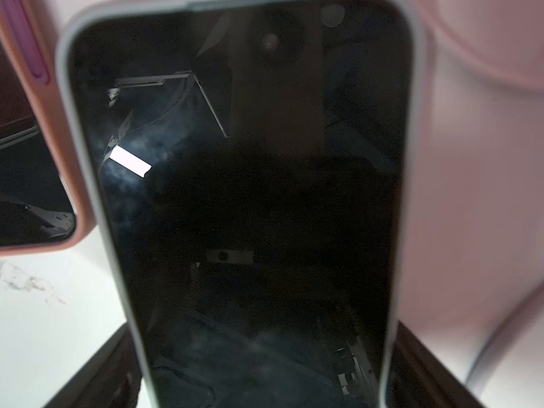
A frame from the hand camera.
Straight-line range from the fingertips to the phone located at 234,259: 36 millimetres.
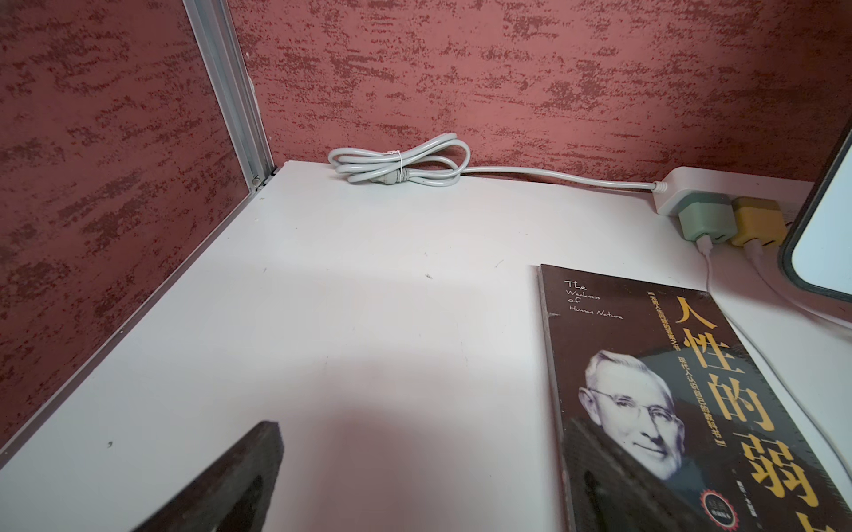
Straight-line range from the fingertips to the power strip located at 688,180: 413 millimetres.
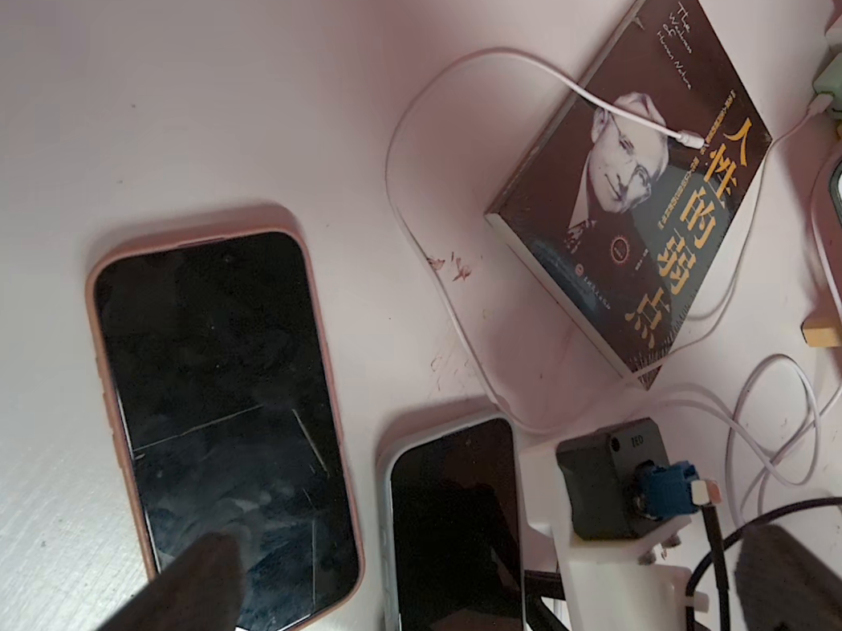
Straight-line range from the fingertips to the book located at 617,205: 236 millimetres.
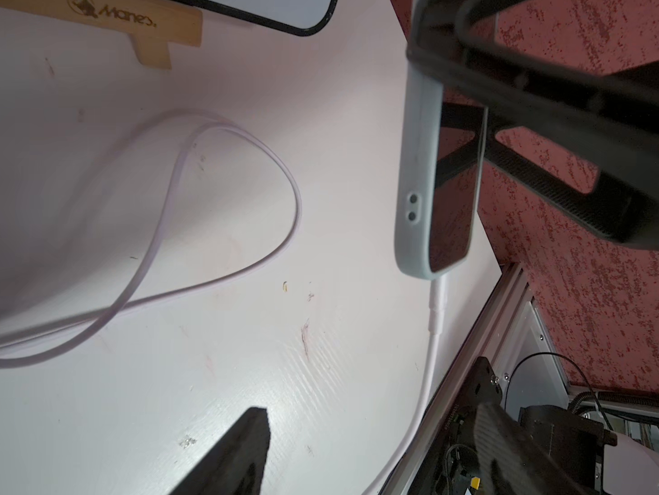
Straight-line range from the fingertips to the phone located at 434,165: 74 millimetres.
